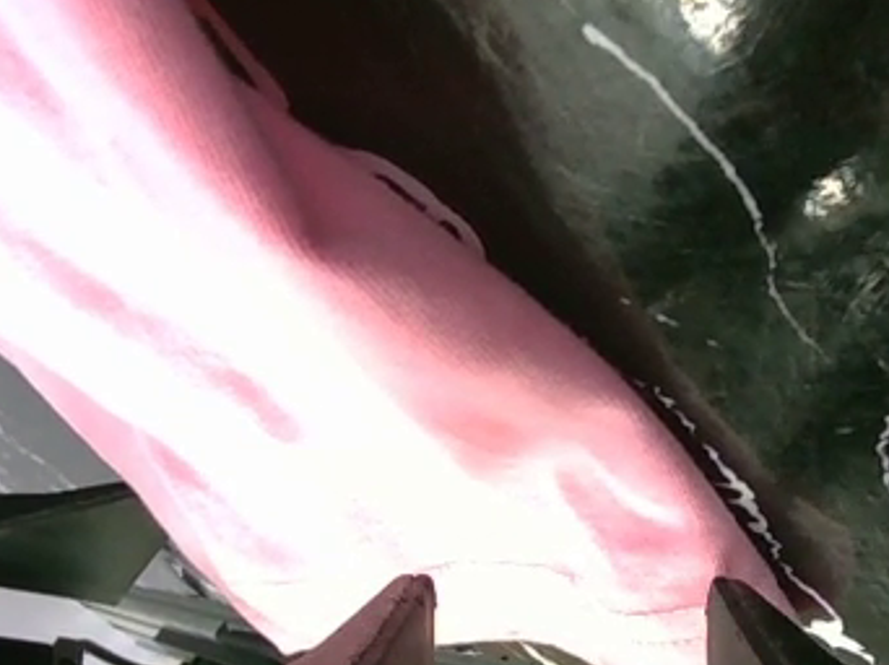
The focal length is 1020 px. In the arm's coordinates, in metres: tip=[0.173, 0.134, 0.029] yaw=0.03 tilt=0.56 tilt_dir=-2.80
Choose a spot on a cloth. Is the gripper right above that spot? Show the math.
Cloth: at (341, 409)
Spot straight below the gripper: (603, 537)
Error right in the picture ≈ -0.050 m
Error up in the picture ≈ -0.003 m
Picture right, in the arm's axes = (cos(yaw), sin(yaw)) = (cos(0.03), sin(0.03)) = (1.000, 0.030)
Picture up, in the arm's axes = (-sin(yaw), cos(yaw)) = (-0.030, 1.000)
Move = error right · picture right + error up · picture up = -0.050 · (1.000, 0.030) + (-0.003) · (-0.030, 1.000) = (-0.050, -0.005) m
Goal = tip + move = (0.173, 0.134) + (-0.050, -0.005) = (0.123, 0.129) m
Distance to move = √((-0.050)² + (-0.005)²) = 0.050 m
Lined up (within 0.02 m)? 0.050 ≥ 0.02, so no
